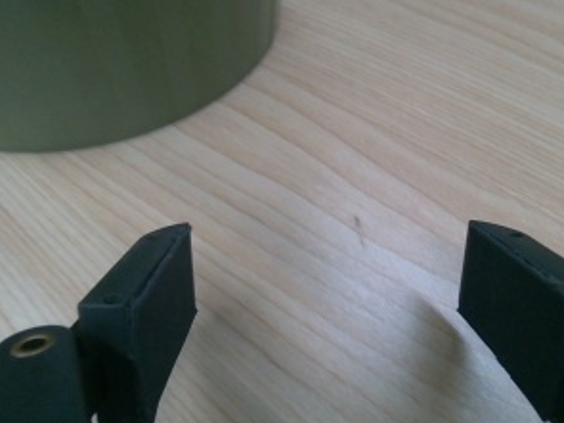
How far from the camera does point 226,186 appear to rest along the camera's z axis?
0.442 feet

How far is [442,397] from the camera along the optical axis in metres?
0.10

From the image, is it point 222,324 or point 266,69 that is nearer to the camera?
point 222,324

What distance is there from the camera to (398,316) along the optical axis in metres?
0.11

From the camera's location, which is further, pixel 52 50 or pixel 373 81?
pixel 373 81

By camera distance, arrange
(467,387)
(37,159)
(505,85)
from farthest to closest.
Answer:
(505,85) → (37,159) → (467,387)

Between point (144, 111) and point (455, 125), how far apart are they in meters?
0.11

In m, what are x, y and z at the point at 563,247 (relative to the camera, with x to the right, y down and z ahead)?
(0.084, 0.011, 0.121)

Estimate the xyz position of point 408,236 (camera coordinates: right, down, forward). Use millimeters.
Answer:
(38, 7, 124)

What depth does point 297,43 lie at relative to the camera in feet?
0.58

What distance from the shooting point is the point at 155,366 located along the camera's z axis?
0.226ft

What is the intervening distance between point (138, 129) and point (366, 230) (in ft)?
0.28

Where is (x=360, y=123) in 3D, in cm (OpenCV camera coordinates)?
(2.8, -3.2, 15.0)

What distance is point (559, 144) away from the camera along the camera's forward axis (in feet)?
0.47

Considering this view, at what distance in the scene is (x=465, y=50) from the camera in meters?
0.17

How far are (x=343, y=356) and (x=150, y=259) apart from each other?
0.06 meters

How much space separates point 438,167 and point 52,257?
0.405ft

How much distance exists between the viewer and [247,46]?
154 mm

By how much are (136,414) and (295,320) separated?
53mm

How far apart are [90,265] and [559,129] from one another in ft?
0.54

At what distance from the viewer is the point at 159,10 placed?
0.12 metres

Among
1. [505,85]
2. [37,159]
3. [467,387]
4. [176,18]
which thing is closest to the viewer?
[467,387]

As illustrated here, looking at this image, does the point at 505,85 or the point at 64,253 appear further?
the point at 505,85
